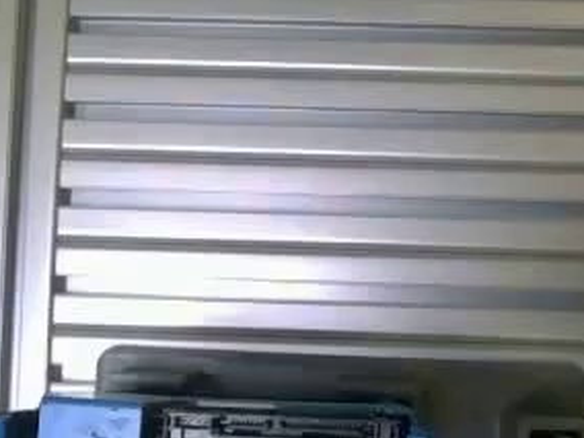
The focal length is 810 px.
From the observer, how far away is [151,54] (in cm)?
38.7

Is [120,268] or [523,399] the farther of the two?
[120,268]

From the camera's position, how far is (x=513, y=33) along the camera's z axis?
0.376 metres

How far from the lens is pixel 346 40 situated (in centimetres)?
38.1

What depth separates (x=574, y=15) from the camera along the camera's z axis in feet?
1.230

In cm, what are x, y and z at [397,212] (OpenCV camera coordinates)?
(4.8, -0.2, 36.9)

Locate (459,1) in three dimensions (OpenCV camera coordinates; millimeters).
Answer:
(77, -99, 379)

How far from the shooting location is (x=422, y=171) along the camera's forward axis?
1.216ft

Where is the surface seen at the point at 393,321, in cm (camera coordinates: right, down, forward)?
(4.6, 4.7, 36.1)

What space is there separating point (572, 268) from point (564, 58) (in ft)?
0.316

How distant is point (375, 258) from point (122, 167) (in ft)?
0.404

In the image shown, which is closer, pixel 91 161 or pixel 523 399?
pixel 523 399

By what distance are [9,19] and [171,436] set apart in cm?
25.6

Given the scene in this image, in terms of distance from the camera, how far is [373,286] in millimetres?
365

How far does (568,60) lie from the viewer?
1.222 feet

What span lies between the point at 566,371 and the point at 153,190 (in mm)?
204

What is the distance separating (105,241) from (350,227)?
11.2 centimetres

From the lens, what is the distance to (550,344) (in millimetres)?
355

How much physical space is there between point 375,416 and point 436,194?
17.4 cm

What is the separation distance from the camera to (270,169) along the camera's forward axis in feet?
1.229
